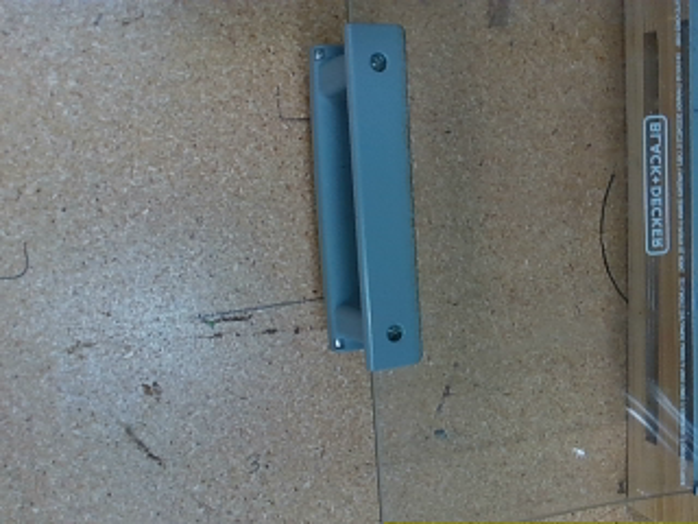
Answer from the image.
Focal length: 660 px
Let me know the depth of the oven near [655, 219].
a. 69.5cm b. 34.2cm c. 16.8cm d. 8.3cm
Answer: b
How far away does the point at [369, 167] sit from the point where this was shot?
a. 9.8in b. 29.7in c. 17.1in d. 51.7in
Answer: a
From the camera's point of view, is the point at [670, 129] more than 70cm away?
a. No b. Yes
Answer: a
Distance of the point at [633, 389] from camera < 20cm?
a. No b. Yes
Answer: a
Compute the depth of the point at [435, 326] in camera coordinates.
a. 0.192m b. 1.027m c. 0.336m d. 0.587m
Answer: c
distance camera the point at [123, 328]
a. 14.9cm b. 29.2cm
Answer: b
